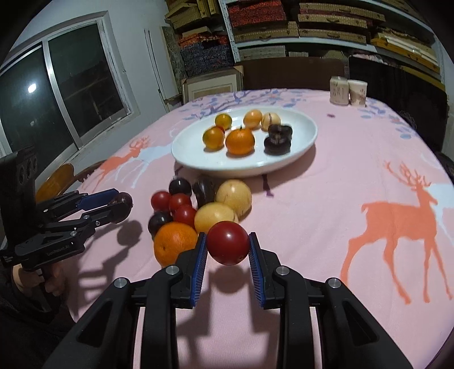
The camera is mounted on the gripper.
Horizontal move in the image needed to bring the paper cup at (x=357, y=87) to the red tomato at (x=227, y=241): left.
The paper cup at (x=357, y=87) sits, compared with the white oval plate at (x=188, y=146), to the right in the photo.
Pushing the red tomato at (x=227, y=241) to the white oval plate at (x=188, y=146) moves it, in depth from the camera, farther
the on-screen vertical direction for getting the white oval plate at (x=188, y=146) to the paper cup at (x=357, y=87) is up
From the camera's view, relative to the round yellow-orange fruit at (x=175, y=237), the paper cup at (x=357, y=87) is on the right.
